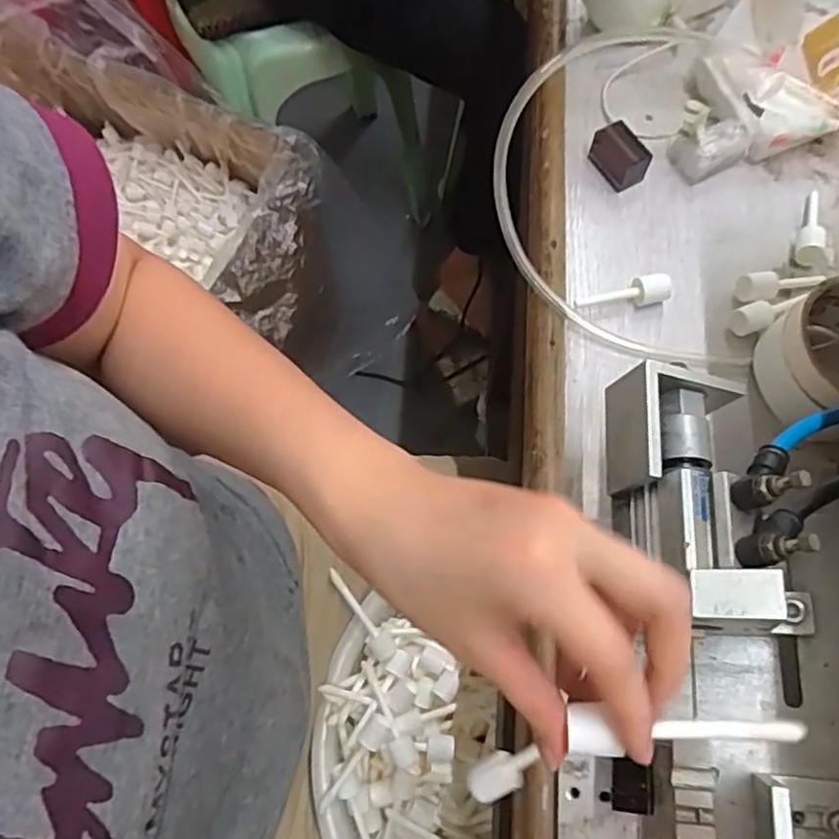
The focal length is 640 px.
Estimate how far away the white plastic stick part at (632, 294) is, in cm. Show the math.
Edge pixels: (577, 300), (673, 288)
Actual span ≈ 6.3 cm
Span in pixels = sqrt((673 - 577)^2 + (300 - 288)^2) = 97 px
Depth = focal length * actual span / span in pixels = 640 * 6.3 / 97 = 41.6 cm
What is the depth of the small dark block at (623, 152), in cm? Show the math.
Edge pixels: (595, 131), (641, 182)
Actual span ≈ 4.8 cm
Span in pixels = sqrt((641 - 595)^2 + (182 - 131)^2) = 69 px
Depth = focal length * actual span / span in pixels = 640 * 4.8 / 69 = 44.5 cm
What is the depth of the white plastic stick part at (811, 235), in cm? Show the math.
Edge pixels: (810, 191), (810, 269)
Actual span ≈ 5.3 cm
Span in pixels = 269 - 191 = 78 px
Depth = focal length * actual span / span in pixels = 640 * 5.3 / 78 = 43.5 cm
